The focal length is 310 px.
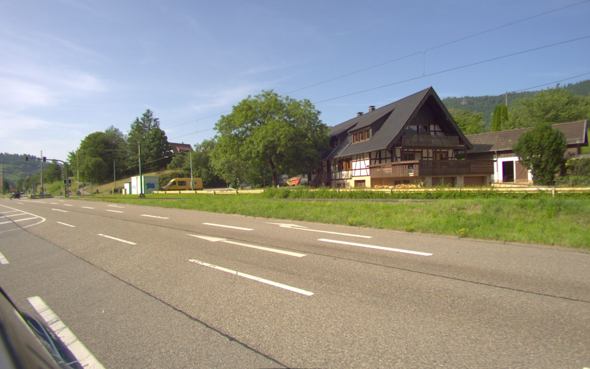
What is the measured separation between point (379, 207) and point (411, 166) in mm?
19601

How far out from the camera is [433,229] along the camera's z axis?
8.55 meters

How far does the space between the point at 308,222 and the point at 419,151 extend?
23.3m

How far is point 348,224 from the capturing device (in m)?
9.71

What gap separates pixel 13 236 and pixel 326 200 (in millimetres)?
10192

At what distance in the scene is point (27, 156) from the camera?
146ft

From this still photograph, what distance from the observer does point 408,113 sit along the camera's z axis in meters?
27.9

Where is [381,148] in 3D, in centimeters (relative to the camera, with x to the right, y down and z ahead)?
(896, -332, 3031)

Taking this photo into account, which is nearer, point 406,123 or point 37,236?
point 37,236

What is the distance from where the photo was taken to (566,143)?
78.4ft

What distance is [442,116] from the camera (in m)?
29.5

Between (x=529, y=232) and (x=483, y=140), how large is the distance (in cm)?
2910

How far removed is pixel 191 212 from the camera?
1432 centimetres

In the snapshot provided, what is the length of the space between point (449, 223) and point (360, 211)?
10.2 ft

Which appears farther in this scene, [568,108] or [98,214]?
[568,108]

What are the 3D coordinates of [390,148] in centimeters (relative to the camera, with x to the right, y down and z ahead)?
(942, -321, 2887)

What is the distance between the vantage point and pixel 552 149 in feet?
78.9

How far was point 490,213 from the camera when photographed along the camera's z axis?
8652 mm

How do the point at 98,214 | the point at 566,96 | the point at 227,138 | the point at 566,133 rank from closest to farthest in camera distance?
the point at 98,214 < the point at 566,133 < the point at 227,138 < the point at 566,96

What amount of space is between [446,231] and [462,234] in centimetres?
42

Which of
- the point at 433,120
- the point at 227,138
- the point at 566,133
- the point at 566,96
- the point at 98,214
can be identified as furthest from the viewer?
the point at 566,96

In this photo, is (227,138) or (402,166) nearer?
(402,166)

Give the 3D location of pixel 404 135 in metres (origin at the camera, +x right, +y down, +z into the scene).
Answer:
(10.15, -4.15, 27.36)
